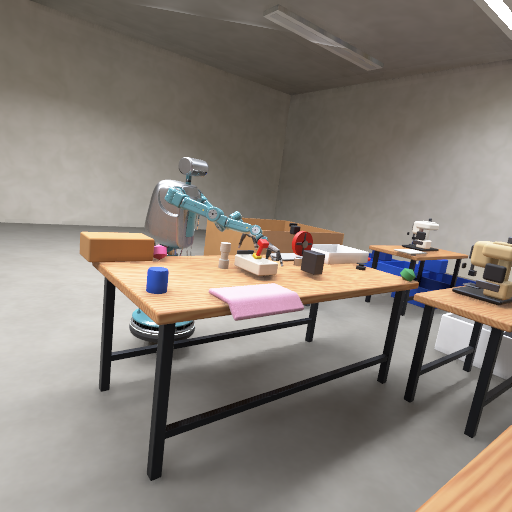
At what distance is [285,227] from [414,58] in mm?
3963

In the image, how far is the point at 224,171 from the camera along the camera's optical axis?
9.606 metres

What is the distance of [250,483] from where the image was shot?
158.7 centimetres

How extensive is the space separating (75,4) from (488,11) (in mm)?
6508

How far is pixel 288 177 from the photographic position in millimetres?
10516

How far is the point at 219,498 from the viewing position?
1.491m

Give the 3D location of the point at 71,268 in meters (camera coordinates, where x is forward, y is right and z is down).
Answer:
(4.466, -2.281, 0.155)

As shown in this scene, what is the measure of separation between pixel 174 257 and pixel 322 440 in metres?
1.340

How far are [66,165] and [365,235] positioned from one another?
666.7cm

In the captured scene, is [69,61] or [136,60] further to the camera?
[136,60]

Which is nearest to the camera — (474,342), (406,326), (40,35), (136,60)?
(474,342)

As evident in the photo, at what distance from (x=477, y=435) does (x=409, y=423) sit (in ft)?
1.305

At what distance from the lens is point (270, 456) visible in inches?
69.40

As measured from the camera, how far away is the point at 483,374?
206.1cm

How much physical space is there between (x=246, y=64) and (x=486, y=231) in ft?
20.142

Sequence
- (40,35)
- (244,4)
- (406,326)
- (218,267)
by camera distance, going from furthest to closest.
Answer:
(40,35) > (244,4) > (406,326) > (218,267)

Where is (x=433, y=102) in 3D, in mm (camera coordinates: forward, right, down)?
(7232, 3553, -3073)

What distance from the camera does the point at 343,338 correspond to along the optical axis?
11.074ft

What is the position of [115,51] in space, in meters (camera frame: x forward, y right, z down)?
(7.393, -2.875, -4.185)

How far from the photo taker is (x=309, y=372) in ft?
8.680

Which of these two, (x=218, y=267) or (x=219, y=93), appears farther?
(x=219, y=93)

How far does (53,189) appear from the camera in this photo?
23.855 feet

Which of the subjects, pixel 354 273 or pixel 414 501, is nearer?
pixel 414 501
